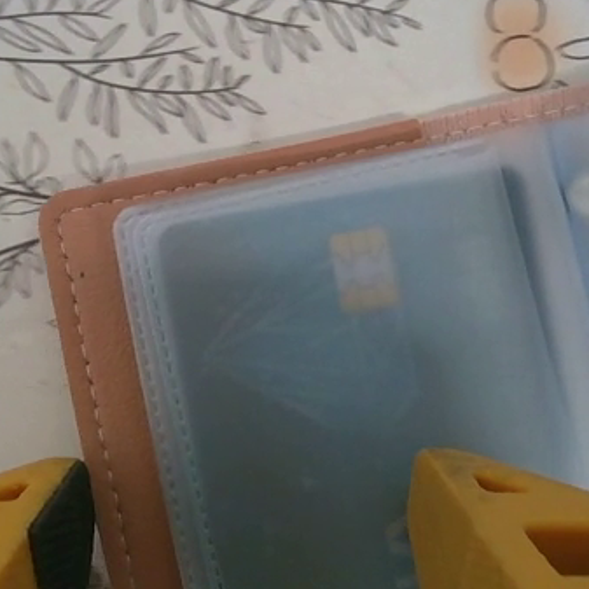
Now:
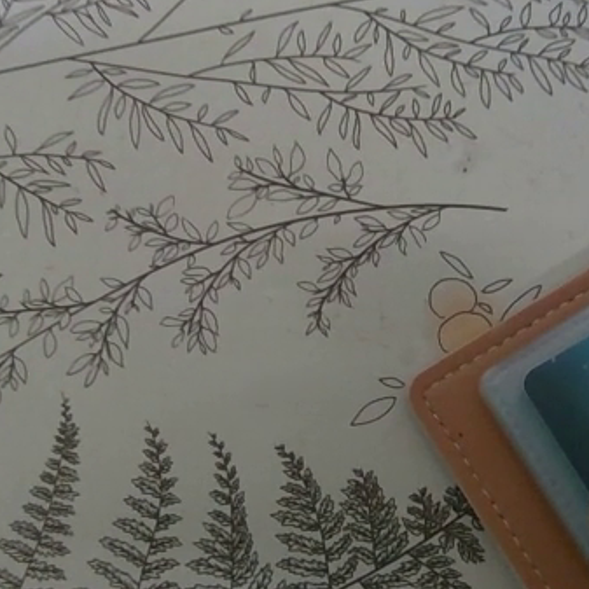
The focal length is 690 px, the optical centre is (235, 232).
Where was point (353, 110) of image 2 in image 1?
[106, 86]
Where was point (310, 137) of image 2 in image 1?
[50, 125]
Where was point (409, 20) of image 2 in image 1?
out of view
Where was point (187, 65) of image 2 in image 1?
out of view
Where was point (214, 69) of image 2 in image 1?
out of view
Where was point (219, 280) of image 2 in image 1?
out of view
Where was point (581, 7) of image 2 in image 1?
out of view
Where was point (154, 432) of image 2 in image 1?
out of view
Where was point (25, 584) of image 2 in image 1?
out of view
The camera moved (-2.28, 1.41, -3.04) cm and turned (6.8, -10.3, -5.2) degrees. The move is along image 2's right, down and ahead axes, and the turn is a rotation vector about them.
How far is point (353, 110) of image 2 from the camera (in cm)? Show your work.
In image 1: (106, 86)
Lens distortion: small
With the camera's turn undone = (106, 86) rotated by (-6.8, 10.3, 5.2) degrees = (242, 166)
Parallax in x = 242 - 353 = -111 px
Pixels from centre = 242 - 235 = 7 px
Depth = (focal length × move right - pixels from centre × move ahead) / parallax = (690 × (-2.28) - 7 × (-3.04)) / (-111) = (-1573.2 - (-21.28)) / (-111) = -1551.92 / (-111) = 14.0 cm
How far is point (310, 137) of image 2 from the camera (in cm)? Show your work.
In image 1: (50, 125)
Lens distortion: small
With the camera's turn undone = (50, 125) rotated by (-6.8, 10.3, 5.2) degrees = (186, 200)
Parallax in x = 186 - 310 = -124 px
Pixels from centre = 186 - 235 = -49 px
Depth = (focal length × move right - pixels from centre × move ahead) / parallax = (690 × (-2.28) - (-49) × (-3.04)) / (-124) = (-1573.2 - 148.96) / (-124) = -1722.16 / (-124) = 13.9 cm
